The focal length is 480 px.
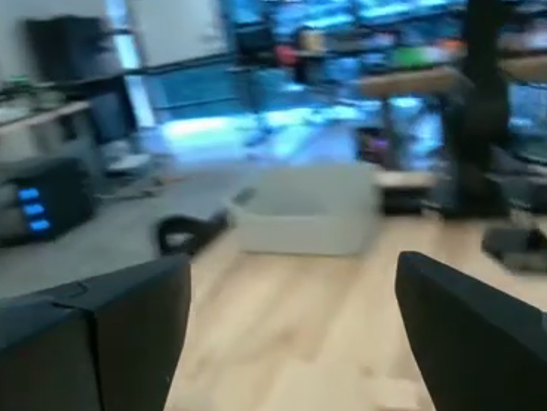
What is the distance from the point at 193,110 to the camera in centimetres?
482.1

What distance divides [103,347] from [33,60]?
4858 millimetres

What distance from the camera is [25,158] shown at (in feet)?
11.81

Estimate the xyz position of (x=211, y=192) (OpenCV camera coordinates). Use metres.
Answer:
(-0.480, -0.103, 3.649)

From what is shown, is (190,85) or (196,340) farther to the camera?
(190,85)

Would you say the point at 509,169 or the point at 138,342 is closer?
the point at 138,342

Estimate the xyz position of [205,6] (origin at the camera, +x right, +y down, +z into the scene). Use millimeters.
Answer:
(-646, -1866, 4425)

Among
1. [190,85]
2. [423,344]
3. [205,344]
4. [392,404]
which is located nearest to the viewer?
[423,344]

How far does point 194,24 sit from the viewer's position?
4520mm

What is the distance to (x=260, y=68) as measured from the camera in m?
4.38

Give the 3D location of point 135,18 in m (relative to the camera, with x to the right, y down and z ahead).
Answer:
(-1.394, -1.882, 4.709)

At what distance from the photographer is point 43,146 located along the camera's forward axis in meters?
3.68

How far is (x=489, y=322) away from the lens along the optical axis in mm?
73

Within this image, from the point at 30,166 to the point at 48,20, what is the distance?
1.81 m

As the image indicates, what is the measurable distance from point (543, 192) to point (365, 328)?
0.34m

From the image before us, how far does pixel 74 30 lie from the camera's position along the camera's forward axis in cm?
440.8

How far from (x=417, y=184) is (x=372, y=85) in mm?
1253

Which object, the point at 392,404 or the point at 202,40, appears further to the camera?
the point at 202,40

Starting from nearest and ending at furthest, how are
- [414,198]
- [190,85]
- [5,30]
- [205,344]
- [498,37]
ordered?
[205,344] < [498,37] < [414,198] < [5,30] < [190,85]

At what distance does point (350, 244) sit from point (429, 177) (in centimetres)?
24.7

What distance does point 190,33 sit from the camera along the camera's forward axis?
456.9 cm

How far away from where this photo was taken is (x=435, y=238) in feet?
2.06

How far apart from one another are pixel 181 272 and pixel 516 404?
0.06m
